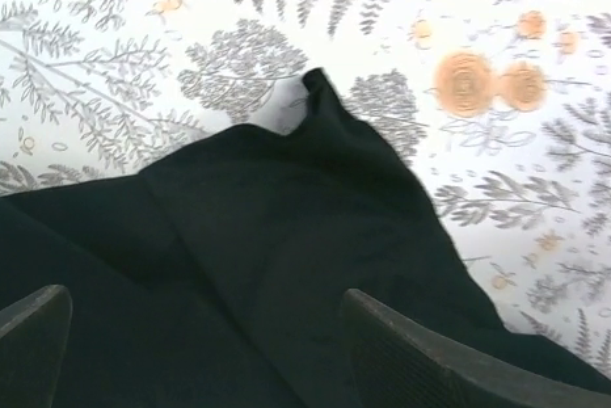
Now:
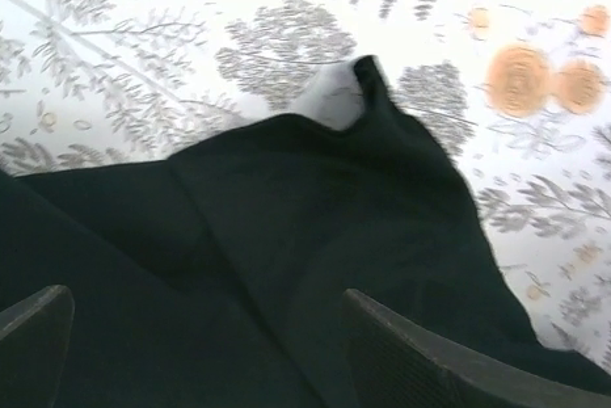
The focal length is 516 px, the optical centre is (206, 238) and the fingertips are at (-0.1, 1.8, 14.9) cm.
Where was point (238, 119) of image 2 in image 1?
[201, 133]
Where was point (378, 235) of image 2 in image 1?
[338, 233]
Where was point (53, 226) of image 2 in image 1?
[35, 239]
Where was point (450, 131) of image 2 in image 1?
[403, 134]
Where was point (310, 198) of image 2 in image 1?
[271, 202]
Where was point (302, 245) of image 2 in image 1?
[267, 246]
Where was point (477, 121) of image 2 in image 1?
[429, 123]
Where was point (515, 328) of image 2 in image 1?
[482, 317]
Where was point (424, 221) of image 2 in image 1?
[381, 217]
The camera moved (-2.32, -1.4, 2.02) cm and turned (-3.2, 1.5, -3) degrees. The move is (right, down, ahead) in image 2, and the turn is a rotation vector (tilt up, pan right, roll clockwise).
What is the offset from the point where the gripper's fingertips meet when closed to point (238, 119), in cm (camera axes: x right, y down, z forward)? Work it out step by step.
In image 1: (201, 133)
Lens distortion: small
With the camera's turn undone = (201, 133) rotated by (3.2, -1.5, 3) degrees = (194, 102)
Disparity in x = 194 − 238 = -44 px
Pixels from centre = 194 − 206 = -12 px
Depth = (focal length × move right − pixels from centre × move ahead) ÷ disparity = (516 × (-2.32) − (-12) × 2.02) ÷ (-44) = (-1197.12 − (-24.24)) ÷ (-44) = -1172.88 ÷ (-44) = 26.7 cm
Right of the camera = (x − centre x) × depth ÷ focal length = (238 − 206) × 26.7 ÷ 516 = 1.7 cm
Down from the camera = (y − centre y) × depth ÷ focal length = (119 − 238) × 26.7 ÷ 516 = -6.2 cm
Offset = (right, down, depth) − fingertips = (1.7, -6.2, 26.7) − (-0.1, 1.8, 14.9) = (1.8, -8.0, 11.8) cm
Is that point where the fingertips would close? no
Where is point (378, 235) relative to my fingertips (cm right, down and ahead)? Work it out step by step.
In image 1: (338, 233)
Lens distortion: small
With the camera's turn undone = (338, 233) rotated by (3.2, -1.5, 3) degrees = (325, 211)
Disparity in x = 325 − 378 = -53 px
Pixels from centre = 325 − 206 = 119 px
Depth = (focal length × move right − pixels from centre × move ahead) ÷ disparity = (516 × (-2.32) − 119 × 2.02) ÷ (-53) = (-1197.12 − 240.38) ÷ (-53) = -1437.5 ÷ (-53) = 27.1 cm
Right of the camera = (x − centre x) × depth ÷ focal length = (378 − 206) × 27.1 ÷ 516 = 9.0 cm
Down from the camera = (y − centre y) × depth ÷ focal length = (235 − 238) × 27.1 ÷ 516 = -0.2 cm
Offset = (right, down, depth) − fingertips = (9.0, -0.2, 27.1) − (-0.1, 1.8, 14.9) = (9.1, -2.0, 12.2) cm
Is that point where the fingertips would close? no
